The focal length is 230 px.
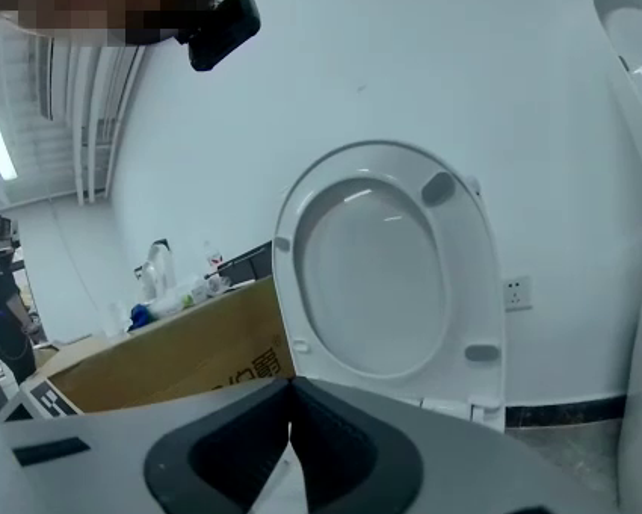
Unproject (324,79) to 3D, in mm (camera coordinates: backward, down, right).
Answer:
(-582, -521, 19)

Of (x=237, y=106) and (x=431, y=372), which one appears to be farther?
(x=237, y=106)

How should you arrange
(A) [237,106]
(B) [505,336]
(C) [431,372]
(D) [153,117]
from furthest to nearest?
(D) [153,117] → (A) [237,106] → (C) [431,372] → (B) [505,336]

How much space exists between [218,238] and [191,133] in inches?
23.28

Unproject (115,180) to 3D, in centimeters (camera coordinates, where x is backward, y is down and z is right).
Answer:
(-226.0, -105.9, -267.6)

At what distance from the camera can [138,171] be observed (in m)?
1.632

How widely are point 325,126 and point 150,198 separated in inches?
66.79

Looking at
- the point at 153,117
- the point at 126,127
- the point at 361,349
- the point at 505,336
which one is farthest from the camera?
the point at 126,127

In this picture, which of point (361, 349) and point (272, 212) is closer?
point (361, 349)

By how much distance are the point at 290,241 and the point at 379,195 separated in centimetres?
17.3

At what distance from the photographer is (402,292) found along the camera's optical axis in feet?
0.995

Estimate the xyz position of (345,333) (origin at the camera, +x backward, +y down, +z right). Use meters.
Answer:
(-0.365, 0.126, 0.041)

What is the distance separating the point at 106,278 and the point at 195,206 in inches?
113.25

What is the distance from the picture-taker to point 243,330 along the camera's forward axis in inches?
21.70

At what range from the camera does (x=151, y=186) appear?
148.3 centimetres

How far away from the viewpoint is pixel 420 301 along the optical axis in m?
0.287

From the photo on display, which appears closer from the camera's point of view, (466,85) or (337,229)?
(337,229)

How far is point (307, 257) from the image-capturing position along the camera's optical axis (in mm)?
398

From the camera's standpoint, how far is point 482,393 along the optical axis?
0.237m

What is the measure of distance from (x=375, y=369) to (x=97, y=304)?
3.890m

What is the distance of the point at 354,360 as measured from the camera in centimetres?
35.6

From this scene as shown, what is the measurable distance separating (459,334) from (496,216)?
0.352 metres

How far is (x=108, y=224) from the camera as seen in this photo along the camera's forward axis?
2676mm
